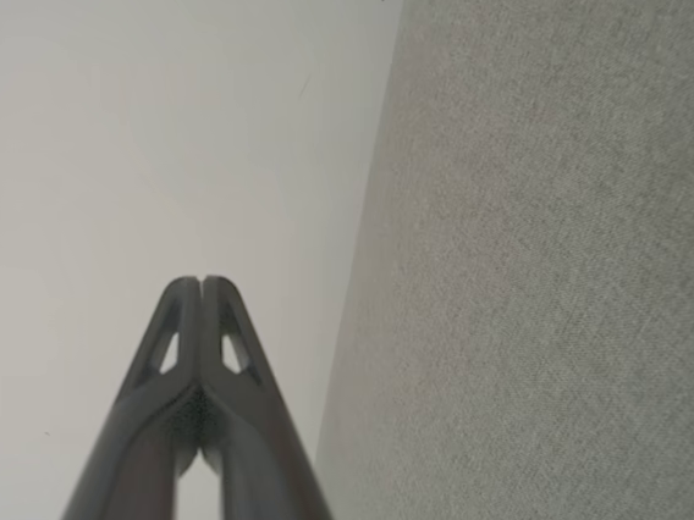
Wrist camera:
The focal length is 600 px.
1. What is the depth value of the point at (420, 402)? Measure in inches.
13.7
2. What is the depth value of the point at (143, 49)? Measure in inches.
19.6
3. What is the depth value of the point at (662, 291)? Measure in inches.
7.3
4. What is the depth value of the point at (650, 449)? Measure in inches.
7.7
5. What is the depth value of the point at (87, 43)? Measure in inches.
18.9
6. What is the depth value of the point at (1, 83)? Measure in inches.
18.6
